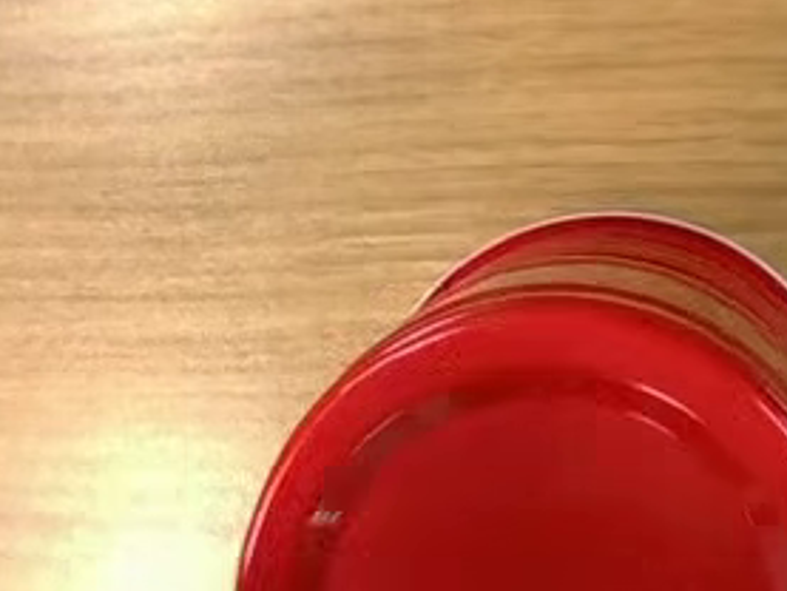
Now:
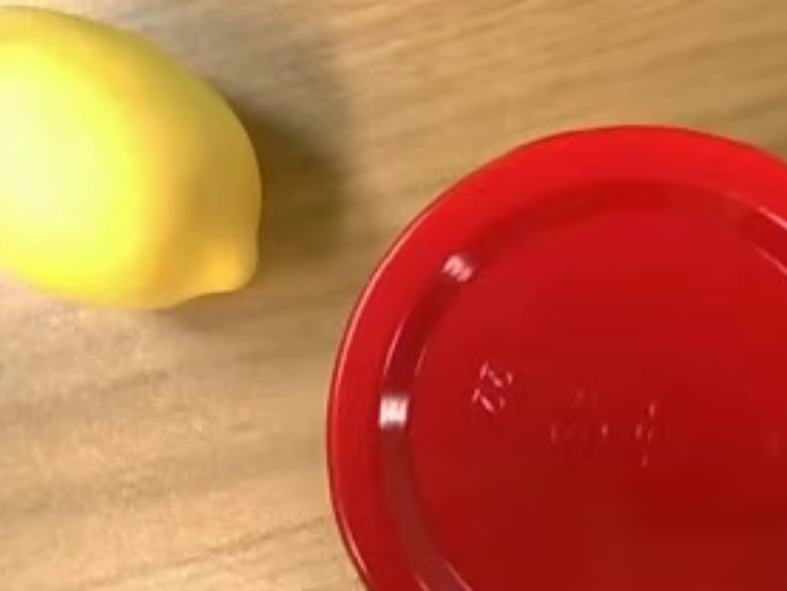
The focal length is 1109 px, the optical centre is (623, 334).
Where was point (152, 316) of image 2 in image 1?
hidden
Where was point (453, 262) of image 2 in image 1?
moved
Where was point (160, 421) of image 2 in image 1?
out of view
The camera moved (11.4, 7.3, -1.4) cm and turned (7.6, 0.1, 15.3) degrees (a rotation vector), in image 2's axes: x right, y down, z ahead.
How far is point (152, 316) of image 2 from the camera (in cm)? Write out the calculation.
Match in image 1: hidden, so can't triangulate
Estimated depth ≈ 22.8 cm
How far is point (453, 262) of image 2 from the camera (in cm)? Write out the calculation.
Match in image 1: it moved, so can't triangulate
Estimated depth ≈ 10.9 cm
